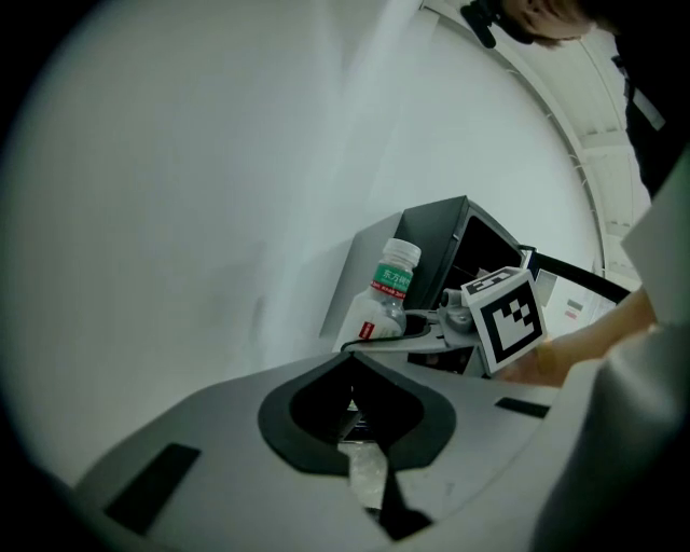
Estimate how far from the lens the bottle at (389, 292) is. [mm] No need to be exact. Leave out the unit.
168
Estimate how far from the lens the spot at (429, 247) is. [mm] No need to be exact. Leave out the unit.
419
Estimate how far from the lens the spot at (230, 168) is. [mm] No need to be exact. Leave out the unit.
406
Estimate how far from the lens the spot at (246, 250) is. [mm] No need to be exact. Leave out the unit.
498
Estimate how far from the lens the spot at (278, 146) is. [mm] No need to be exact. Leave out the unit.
428
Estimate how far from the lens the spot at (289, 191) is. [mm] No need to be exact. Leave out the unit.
483
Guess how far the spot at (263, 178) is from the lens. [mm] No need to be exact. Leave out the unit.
449
